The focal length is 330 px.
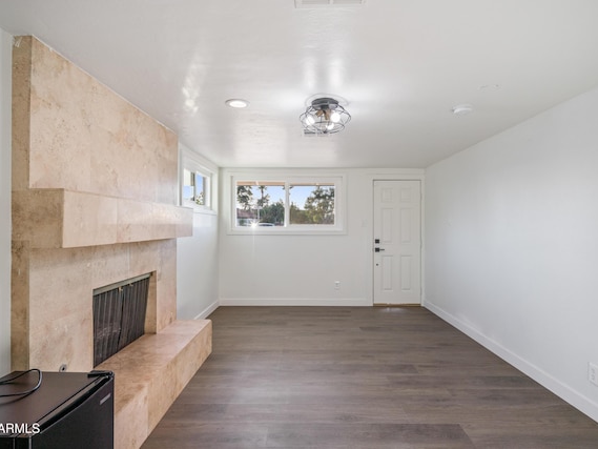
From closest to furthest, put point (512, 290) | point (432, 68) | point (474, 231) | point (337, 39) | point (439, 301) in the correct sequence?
point (337, 39), point (432, 68), point (512, 290), point (474, 231), point (439, 301)

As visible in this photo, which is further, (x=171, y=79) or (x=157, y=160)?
(x=157, y=160)

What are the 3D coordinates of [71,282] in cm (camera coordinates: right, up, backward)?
(-130, -33, -189)

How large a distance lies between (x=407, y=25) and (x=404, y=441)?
2.32 meters

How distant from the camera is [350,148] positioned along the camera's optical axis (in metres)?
4.00

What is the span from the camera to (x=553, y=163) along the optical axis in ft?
8.60

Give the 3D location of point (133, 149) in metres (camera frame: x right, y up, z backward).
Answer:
(-1.29, 0.59, -2.58)

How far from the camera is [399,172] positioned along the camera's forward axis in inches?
213

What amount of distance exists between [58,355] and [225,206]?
148 inches

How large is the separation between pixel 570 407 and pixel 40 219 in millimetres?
3580

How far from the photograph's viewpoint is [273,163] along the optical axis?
4.97 meters

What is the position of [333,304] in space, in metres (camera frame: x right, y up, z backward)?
(0.58, -1.32, -5.44)

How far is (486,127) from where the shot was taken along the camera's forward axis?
3116mm

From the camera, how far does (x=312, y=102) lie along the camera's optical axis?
2.41m

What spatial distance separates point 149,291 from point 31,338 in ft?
4.43

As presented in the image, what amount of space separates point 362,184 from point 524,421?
3816 mm

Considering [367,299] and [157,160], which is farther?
[367,299]

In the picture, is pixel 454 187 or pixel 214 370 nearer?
pixel 214 370

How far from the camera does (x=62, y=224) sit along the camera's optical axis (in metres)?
1.52

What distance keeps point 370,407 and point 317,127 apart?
7.12 ft

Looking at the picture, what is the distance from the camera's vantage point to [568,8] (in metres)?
1.37

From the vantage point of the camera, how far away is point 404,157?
4.54 m

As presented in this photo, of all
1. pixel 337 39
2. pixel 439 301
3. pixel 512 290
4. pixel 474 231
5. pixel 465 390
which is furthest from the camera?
pixel 439 301
